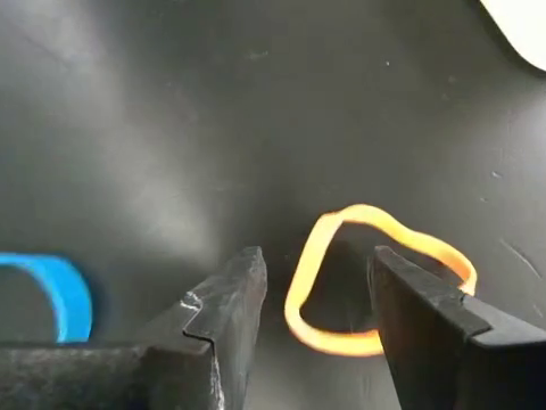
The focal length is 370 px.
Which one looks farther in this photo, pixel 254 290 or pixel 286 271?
pixel 286 271

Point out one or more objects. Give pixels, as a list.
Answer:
- orange band (344,343)

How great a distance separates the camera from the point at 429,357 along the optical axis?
0.070m

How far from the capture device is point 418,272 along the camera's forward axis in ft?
0.277

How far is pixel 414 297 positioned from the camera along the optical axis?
0.244ft

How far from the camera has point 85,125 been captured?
0.453 feet

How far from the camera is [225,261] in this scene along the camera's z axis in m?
0.133

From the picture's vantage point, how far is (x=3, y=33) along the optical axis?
0.142 m

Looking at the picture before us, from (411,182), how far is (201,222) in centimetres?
7.8

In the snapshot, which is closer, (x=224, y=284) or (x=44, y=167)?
(x=224, y=284)

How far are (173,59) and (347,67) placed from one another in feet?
0.218

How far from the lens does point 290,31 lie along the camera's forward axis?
0.142 m

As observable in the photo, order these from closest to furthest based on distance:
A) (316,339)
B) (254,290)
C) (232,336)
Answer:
1. (232,336)
2. (254,290)
3. (316,339)

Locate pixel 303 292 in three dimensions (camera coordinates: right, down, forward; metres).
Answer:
(0.010, 0.029, 0.122)

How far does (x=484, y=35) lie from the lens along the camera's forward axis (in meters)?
0.142

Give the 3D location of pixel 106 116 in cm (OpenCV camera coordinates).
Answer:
(-6.2, -3.3, 13.9)

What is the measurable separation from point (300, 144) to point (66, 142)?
0.086 meters

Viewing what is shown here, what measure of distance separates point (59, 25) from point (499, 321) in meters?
0.170
